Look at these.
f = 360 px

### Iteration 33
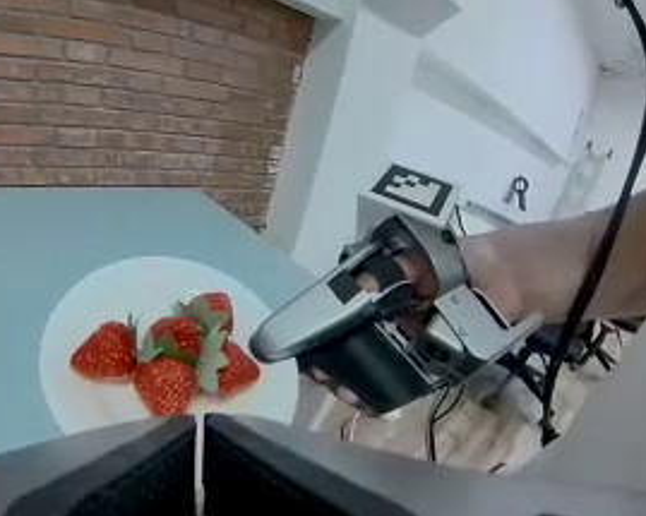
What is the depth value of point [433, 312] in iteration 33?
23.4 cm
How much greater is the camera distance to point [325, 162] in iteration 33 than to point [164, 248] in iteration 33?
53.4 cm

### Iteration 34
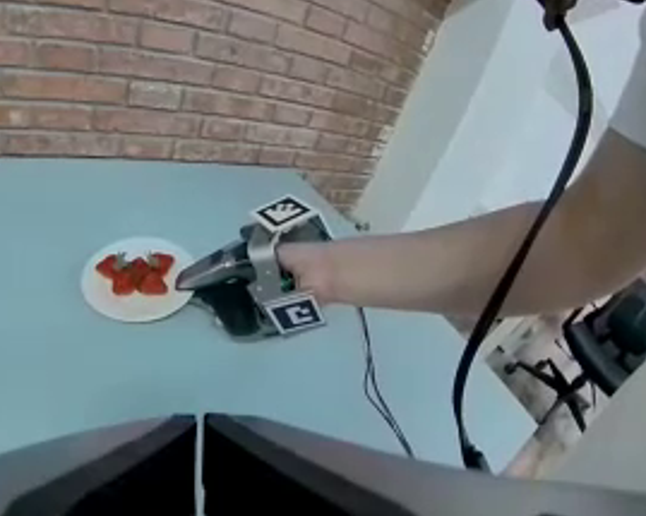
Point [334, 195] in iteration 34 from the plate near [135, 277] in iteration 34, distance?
81.0 cm
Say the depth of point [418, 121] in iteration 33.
181.4 cm

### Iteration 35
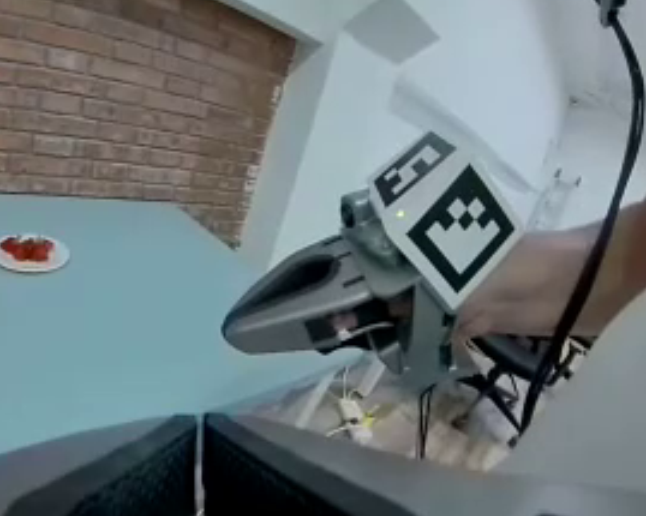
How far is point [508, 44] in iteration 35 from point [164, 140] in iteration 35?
215.2 cm
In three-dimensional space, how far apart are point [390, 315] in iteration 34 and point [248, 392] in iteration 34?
29.8 cm
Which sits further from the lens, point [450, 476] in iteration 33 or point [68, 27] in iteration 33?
point [68, 27] in iteration 33
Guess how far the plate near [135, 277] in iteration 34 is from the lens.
40.3 cm
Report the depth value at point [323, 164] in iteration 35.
127.8 cm
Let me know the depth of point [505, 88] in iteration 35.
234.8 cm
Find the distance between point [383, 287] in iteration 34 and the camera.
36.6 cm
